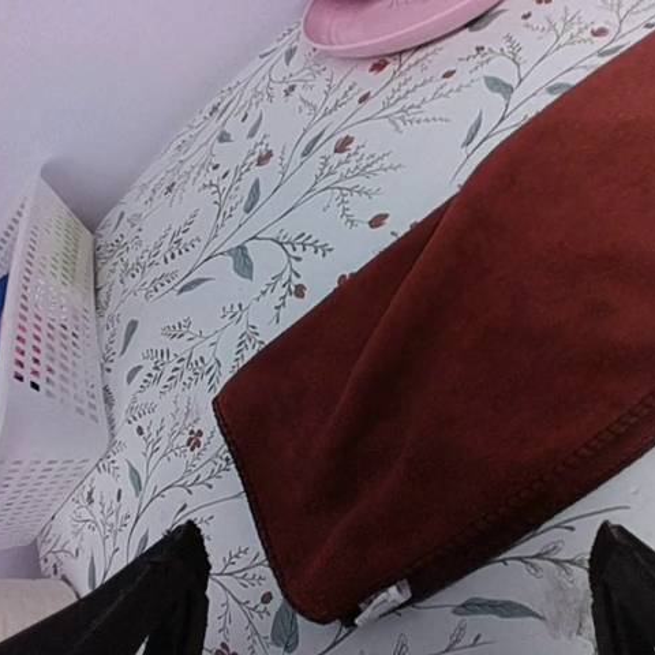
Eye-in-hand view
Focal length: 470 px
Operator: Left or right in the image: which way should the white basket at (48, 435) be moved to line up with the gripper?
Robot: right
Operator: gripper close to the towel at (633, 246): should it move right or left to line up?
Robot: right
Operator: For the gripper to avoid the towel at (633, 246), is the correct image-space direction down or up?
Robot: down
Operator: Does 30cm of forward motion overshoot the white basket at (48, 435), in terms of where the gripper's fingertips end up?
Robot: yep
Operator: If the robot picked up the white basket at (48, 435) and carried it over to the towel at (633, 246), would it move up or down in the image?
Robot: up
